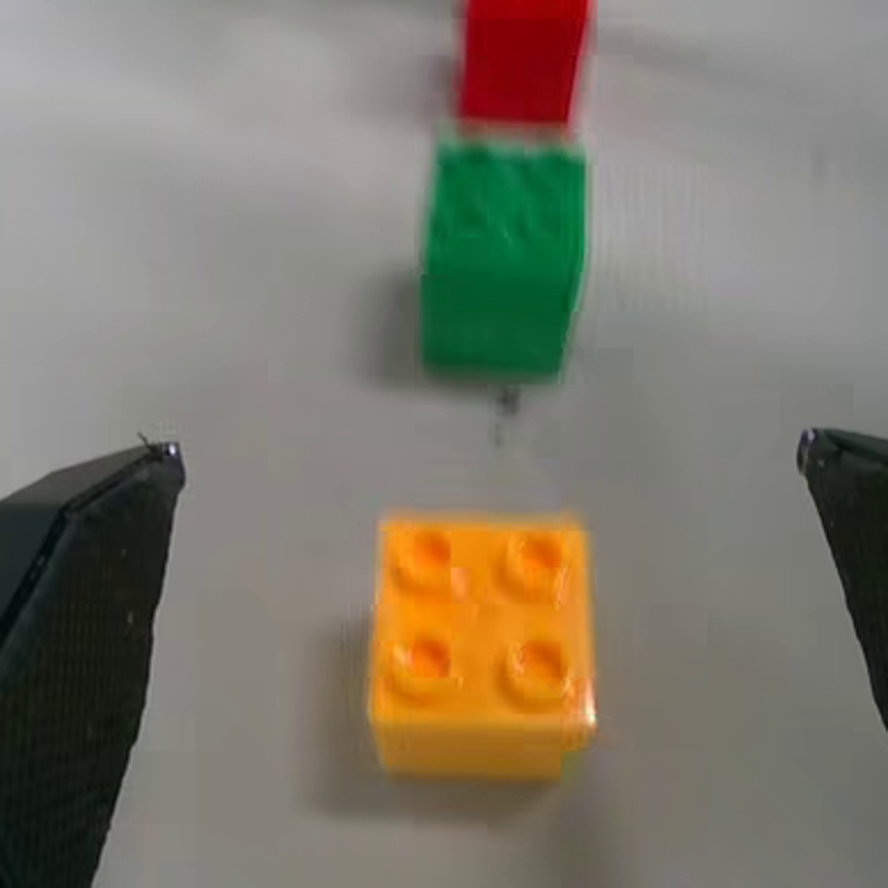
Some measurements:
The distance between the lens and the orange-yellow cube at pixel (484, 628) is 124 mm.
The real-world width of the orange-yellow cube at pixel (484, 628) is close to 30 mm.
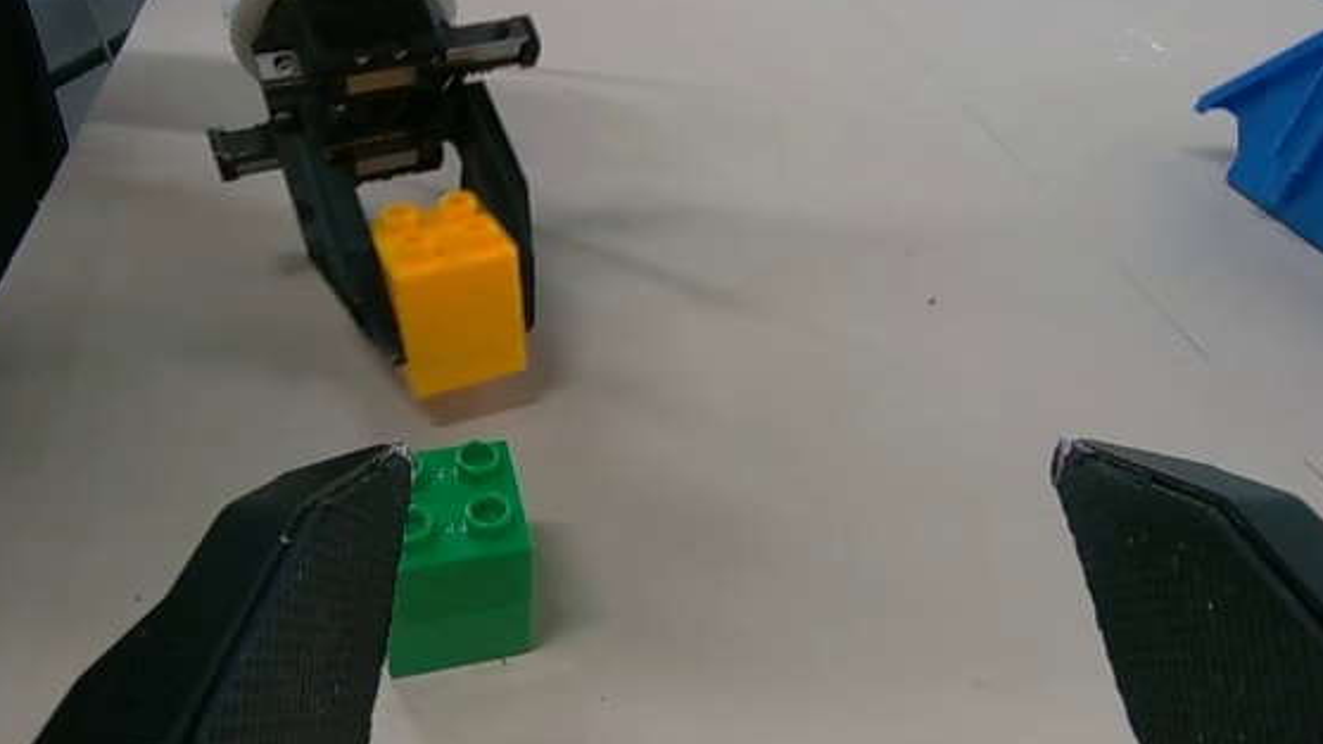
The distance between the lens and the orange-yellow cube at pixel (450, 257) is 217 mm.
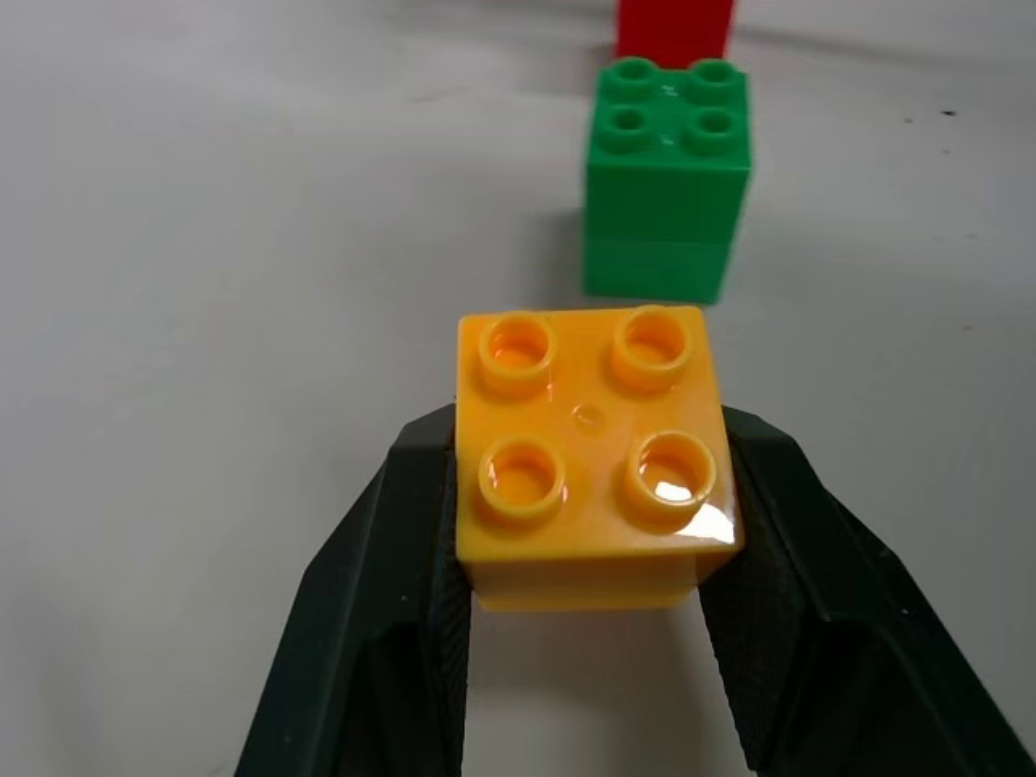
The distance between the lens and the orange-yellow cube at pixel (594, 478) is 76 mm.
